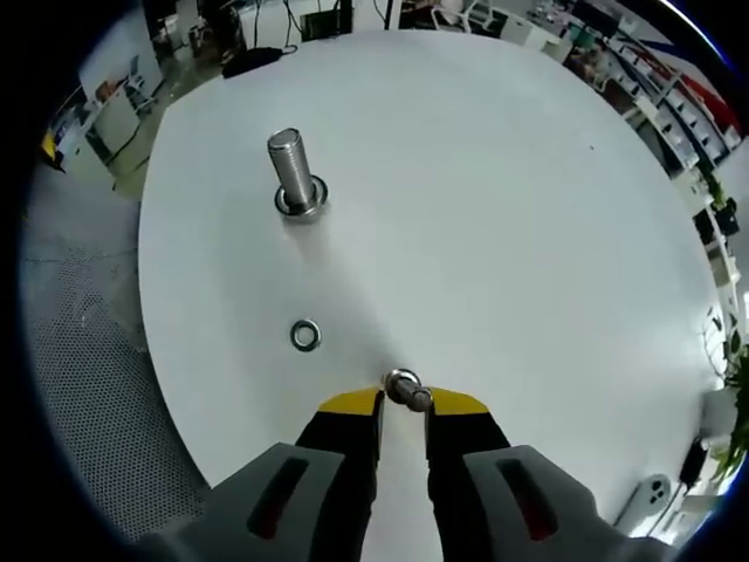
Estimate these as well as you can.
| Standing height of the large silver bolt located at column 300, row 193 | 6.6 cm |
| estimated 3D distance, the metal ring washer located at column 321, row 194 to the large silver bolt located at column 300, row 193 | 1.7 cm |
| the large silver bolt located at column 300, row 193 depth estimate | 13.8 cm |
